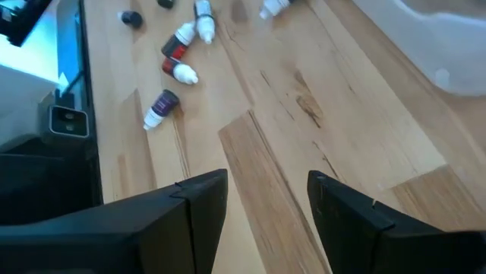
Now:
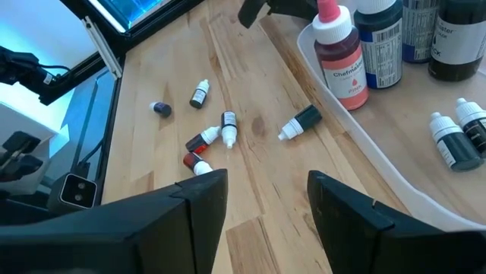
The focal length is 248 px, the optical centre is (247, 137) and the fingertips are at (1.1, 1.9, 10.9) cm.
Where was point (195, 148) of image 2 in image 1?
[172, 51]
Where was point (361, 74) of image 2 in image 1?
out of view
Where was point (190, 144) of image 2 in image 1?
[167, 49]
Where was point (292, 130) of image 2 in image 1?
[276, 3]
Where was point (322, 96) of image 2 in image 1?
out of view
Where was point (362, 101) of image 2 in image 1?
out of view
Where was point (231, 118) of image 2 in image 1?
[204, 7]
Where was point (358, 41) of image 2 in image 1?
out of view
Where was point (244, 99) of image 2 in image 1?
out of view
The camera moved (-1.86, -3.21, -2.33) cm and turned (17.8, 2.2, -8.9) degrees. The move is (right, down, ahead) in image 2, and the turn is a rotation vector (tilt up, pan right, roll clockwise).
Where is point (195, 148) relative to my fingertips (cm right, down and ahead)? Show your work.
Same point in image 1: (172, 51)
Lens distortion: small
Without the rotation = (172, 51) rotated by (-17.8, -2.2, 8.9) degrees = (174, 120)
Shift in y = 120 - 148 = -28 px
Pixels from centre = 120 - 137 = -17 px
Depth = (focal length · move down - pixels from centre · move ahead) / shift = (248 · (-3.21) - (-17) · (-2.33)) / (-28) = (-796.08 - 39.61) / (-28) = -835.69 / (-28) = 29.8 cm
Right of the camera = (x - centre x) · depth / focal length = (195 - 247) · 29.8 / 248 = -6.2 cm
Down from the camera = (y - centre y) · depth / focal length = (148 - 137) · 29.8 / 248 = 1.3 cm
Offset = (right, down, depth) - fingertips = (-6.2, 1.3, 29.8) - (1.1, 1.9, 10.9) = (-7.3, -0.6, 18.9) cm
Between the fingers? no
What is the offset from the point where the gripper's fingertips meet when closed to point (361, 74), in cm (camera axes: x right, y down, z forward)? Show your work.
Same point in image 1: out of view, so can't triangulate
Depth ≈ 21.3 cm
Right of the camera = (x - centre x) · depth / focal length = (361 - 247) · 21.3 / 248 = 9.8 cm
Down from the camera = (y - centre y) · depth / focal length = (74 - 137) · 21.3 / 248 = -5.4 cm
Offset = (right, down, depth) - fingertips = (9.8, -5.4, 21.3) - (1.1, 1.9, 10.9) = (8.7, -7.3, 10.4) cm
Between the fingers? no
